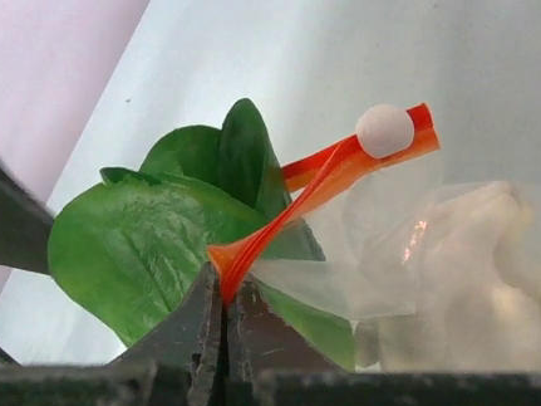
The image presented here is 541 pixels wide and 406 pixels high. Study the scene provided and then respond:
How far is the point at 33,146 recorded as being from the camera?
2.584ft

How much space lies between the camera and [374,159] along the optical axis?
158 millimetres

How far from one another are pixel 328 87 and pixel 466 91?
0.444 ft

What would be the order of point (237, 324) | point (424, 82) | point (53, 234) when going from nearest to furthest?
point (237, 324) < point (53, 234) < point (424, 82)

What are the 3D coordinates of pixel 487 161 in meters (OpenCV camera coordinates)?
(0.146, -0.028, 0.379)

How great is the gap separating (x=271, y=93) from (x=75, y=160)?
0.36 m

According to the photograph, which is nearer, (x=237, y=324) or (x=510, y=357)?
(x=237, y=324)

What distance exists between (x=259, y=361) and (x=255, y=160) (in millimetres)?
112

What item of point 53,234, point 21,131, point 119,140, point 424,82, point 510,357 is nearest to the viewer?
point 53,234

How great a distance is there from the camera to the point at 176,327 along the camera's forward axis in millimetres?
96

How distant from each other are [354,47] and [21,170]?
1.743ft

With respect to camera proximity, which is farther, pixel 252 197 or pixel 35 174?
pixel 35 174

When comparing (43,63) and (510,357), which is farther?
(43,63)

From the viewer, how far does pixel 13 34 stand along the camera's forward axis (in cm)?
74.7

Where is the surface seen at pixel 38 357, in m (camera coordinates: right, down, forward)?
(-0.273, 0.181, 0.608)

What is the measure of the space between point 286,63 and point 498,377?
55.2cm

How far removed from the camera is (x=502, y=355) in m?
0.31

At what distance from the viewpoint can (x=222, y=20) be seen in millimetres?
687

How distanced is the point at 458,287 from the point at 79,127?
0.68 meters

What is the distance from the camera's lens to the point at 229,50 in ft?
2.12

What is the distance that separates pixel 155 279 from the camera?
0.17 m

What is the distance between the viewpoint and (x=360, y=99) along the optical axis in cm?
47.8

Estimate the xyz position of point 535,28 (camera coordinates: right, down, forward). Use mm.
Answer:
(190, -126, 405)
